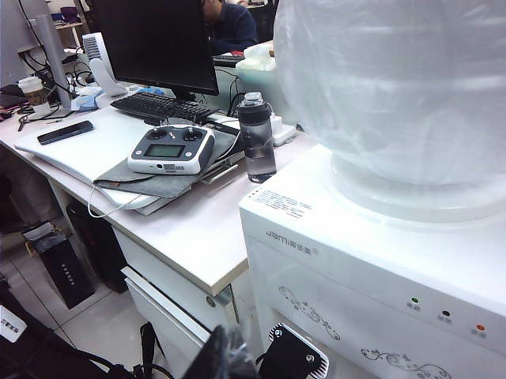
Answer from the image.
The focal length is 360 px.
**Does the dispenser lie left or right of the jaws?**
The dispenser? right.

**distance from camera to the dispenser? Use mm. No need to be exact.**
It's 331 mm away.

